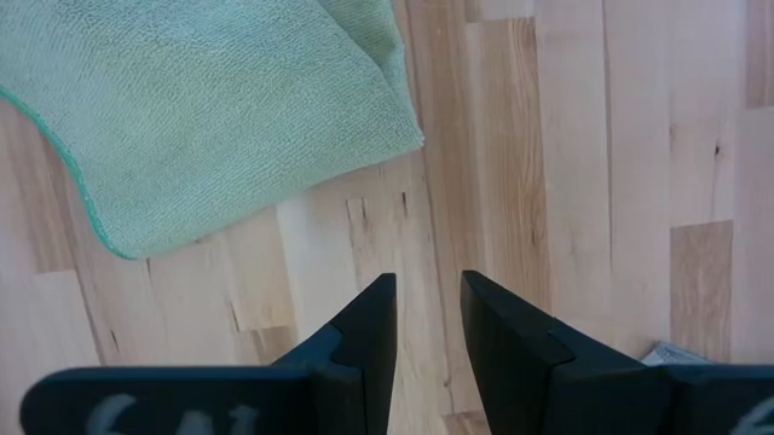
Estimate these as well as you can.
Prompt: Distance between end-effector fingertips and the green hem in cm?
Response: 24.1 centimetres

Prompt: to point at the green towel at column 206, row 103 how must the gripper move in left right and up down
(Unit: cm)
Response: left 11.0 centimetres, up 4.4 centimetres

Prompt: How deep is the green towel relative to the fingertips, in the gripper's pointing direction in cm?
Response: 12.2 centimetres

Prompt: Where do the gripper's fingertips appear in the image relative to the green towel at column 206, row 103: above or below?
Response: below

